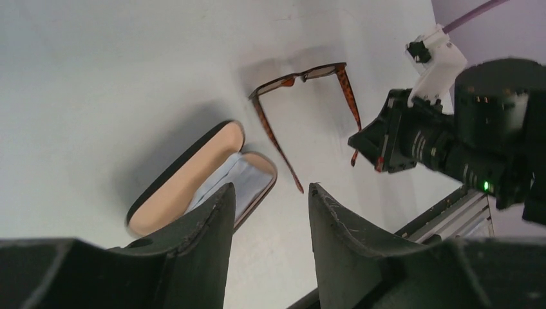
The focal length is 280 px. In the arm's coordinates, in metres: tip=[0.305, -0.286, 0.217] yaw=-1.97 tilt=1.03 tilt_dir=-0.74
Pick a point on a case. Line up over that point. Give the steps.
Case: pixel (187, 174)
Spot straight below the gripper: (190, 180)
Gap right in the image ≈ -0.005 m
Gap up in the image ≈ 0.007 m
Image right, in the arm's axes = (cos(yaw), sin(yaw)) = (cos(-1.97), sin(-1.97)) = (-0.389, -0.921)
Image up, in the arm's axes = (-sin(yaw), cos(yaw)) = (0.921, -0.389)
Move = gap right × image right + gap up × image up = -0.005 × (-0.389, -0.921) + 0.007 × (0.921, -0.389) = (0.008, 0.002) m
Target = tip + move = (0.305, -0.286) + (0.008, 0.002) = (0.313, -0.284) m
Length of the move = √(0.008² + 0.002²) = 0.008 m
Lined up before moving (within 0.02 m)? 0.008 < 0.02, so yes
